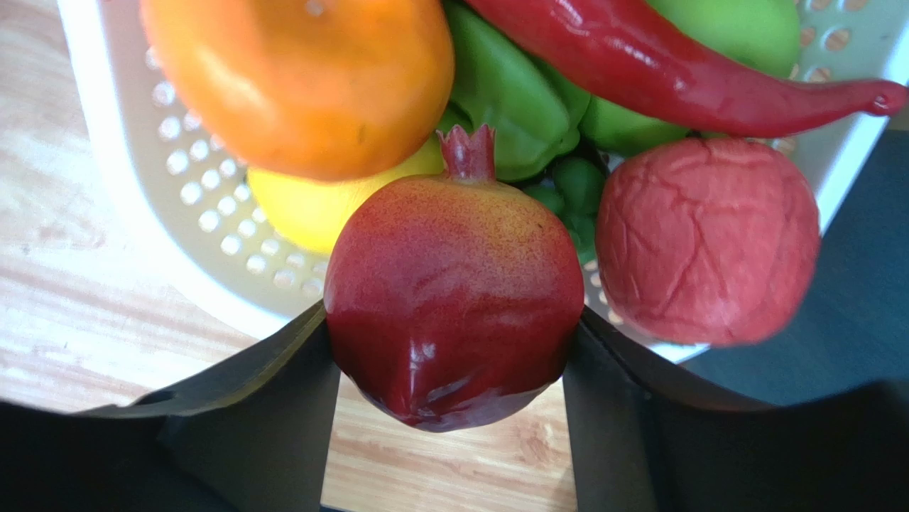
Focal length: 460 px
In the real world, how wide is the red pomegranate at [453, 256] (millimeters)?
66 mm
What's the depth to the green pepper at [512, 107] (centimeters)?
14.4 cm
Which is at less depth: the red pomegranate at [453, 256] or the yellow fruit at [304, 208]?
the red pomegranate
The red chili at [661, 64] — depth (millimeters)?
114 mm
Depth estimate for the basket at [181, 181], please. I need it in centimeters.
16.3 cm
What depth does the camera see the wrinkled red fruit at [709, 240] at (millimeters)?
122 mm
